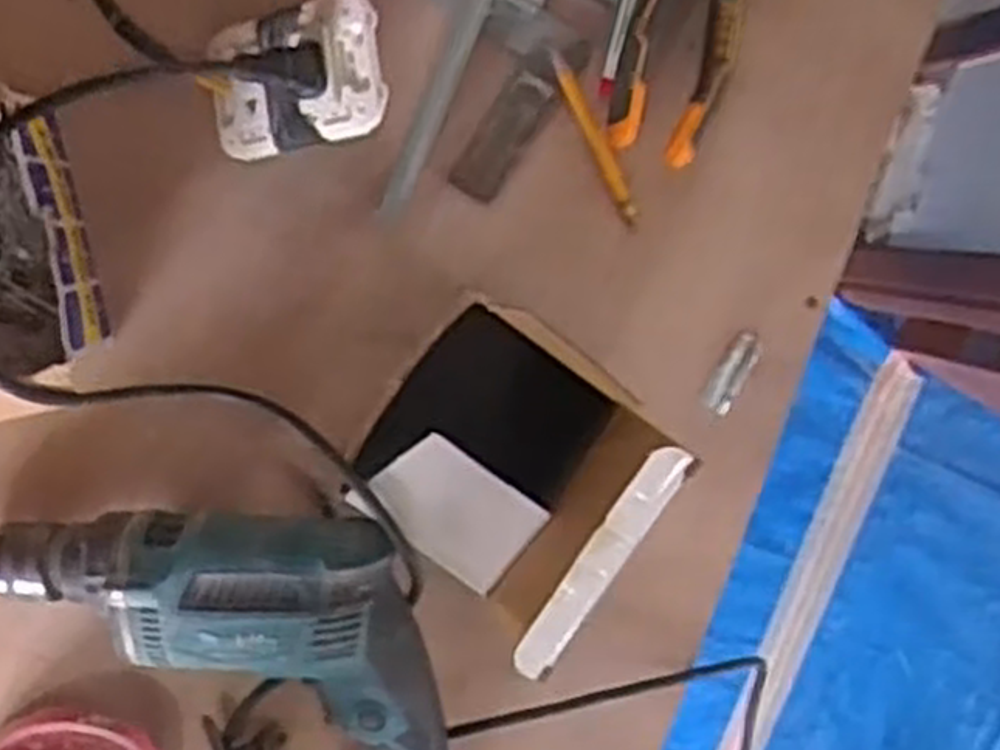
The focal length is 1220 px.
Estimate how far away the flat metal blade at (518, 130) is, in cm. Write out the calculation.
Opposite edges: (578, 40), (469, 196)
Real span across the line of sight ~ 10.0 cm
Span in the image = sqrt((578 - 469)**2 + (196 - 40)**2) = 190 px
Depth = focal length * real span / span in the image = 1220 * 10.0 / 190 = 64.2 cm
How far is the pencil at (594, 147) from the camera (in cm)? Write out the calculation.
Opposite edges: (553, 51), (635, 223)
Real span across the line of sight ~ 10.2 cm
Span in the image = sqrt((635 - 553)**2 + (223 - 51)**2) = 191 px
Depth = focal length * real span / span in the image = 1220 * 10.2 / 191 = 65.2 cm
